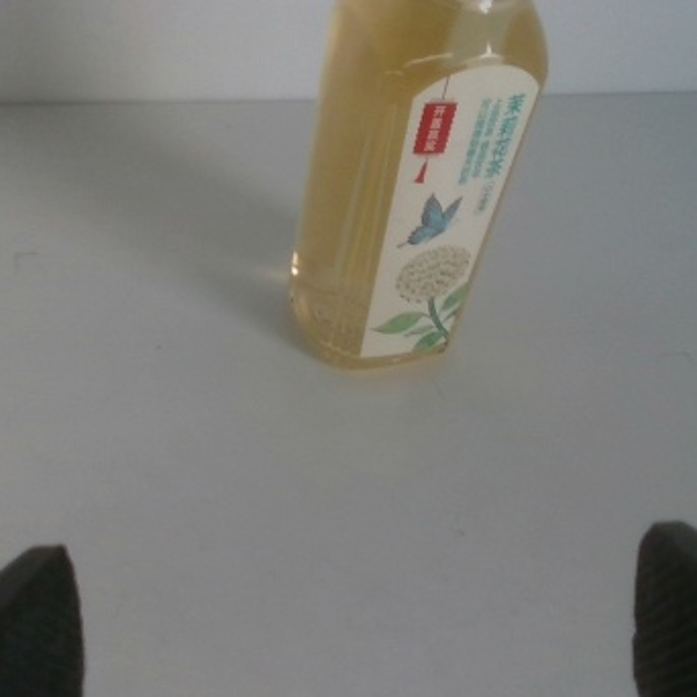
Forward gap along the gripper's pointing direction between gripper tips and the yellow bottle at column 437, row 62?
Approximately 174 mm
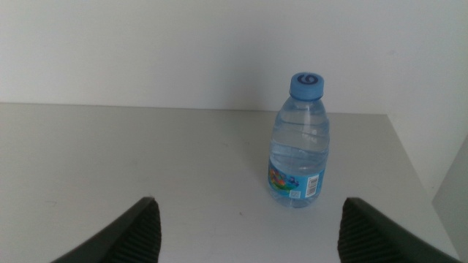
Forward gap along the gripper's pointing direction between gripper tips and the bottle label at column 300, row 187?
Approximately 229 mm
